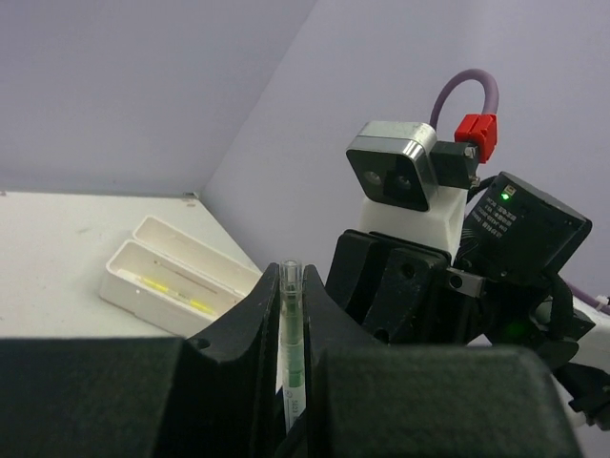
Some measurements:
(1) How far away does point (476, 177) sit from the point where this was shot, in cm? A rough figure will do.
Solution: 17 centimeters.
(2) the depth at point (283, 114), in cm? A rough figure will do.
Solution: 93 centimeters.
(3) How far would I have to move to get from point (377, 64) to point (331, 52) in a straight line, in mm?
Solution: 124 millimeters.
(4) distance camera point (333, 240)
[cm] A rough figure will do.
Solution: 86 centimeters.
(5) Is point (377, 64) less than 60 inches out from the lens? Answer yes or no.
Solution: Yes.
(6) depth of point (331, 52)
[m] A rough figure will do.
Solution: 0.86 meters.
